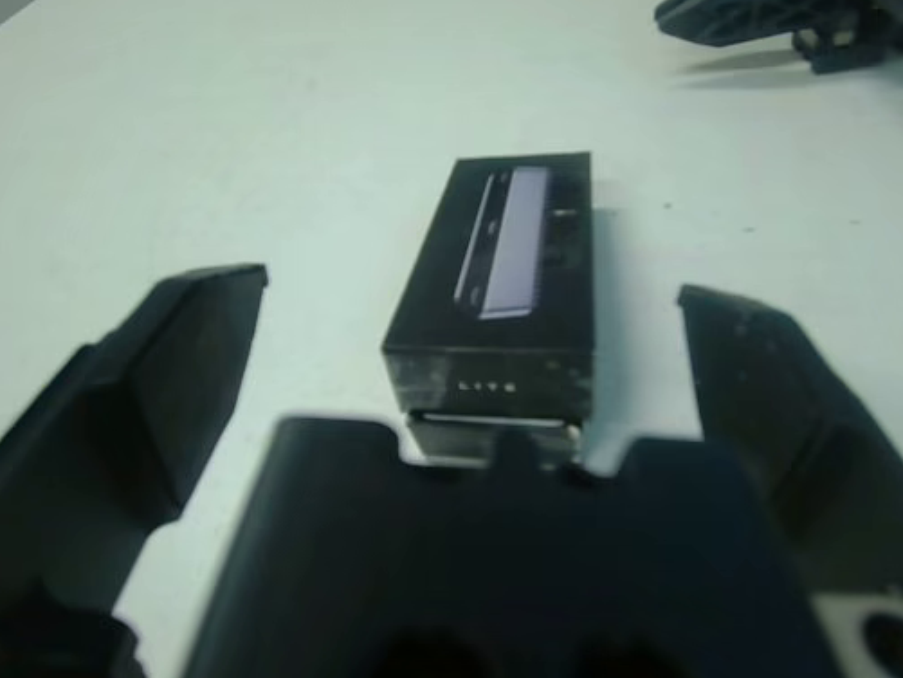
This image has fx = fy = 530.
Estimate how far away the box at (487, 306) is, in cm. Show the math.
Real size ≈ 5.3 cm
Opposite edges: (398, 309), (592, 304)
Apparent size = sqrt((592 - 398)^2 + (309 - 304)^2) = 194 px
Distance from the camera = focal length * real size / apparent size = 530 * 5.3 / 194 = 14.5 cm
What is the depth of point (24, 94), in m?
0.388
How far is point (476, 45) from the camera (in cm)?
32.6
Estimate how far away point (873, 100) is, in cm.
24.1
